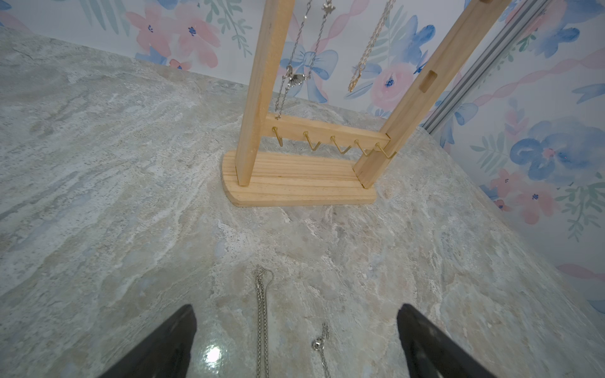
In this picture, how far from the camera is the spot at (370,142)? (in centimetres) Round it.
30 centimetres.

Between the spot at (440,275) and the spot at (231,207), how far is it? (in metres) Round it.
0.31 metres.

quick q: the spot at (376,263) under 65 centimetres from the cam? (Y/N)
Y.

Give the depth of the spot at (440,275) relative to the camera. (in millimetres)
310 millimetres.

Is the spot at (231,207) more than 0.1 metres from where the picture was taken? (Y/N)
Y.

